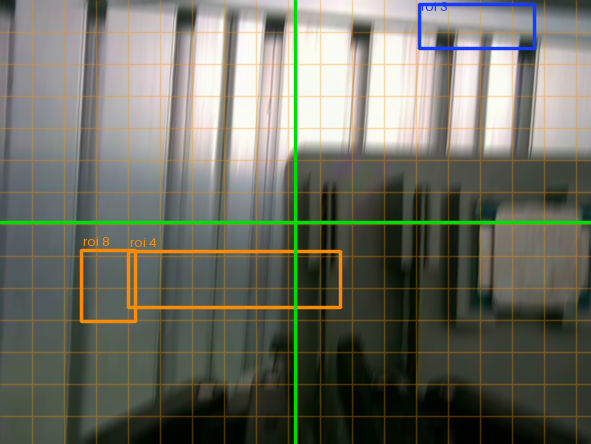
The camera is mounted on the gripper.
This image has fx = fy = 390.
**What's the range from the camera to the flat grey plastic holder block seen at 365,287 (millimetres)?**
About 172 millimetres from the camera.

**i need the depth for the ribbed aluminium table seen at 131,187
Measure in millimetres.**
Around 175 millimetres.

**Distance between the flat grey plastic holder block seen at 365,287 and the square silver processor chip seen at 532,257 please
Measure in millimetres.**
Close to 71 millimetres.

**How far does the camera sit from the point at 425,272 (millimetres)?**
It's 173 millimetres away.

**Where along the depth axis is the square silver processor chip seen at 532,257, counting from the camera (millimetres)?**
I'd say 161 millimetres.

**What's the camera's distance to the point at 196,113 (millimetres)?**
177 millimetres.

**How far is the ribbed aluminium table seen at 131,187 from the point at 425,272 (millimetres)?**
Best guess: 138 millimetres.

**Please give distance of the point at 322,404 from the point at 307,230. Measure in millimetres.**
Somewhere around 75 millimetres.

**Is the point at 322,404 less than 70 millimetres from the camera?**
no

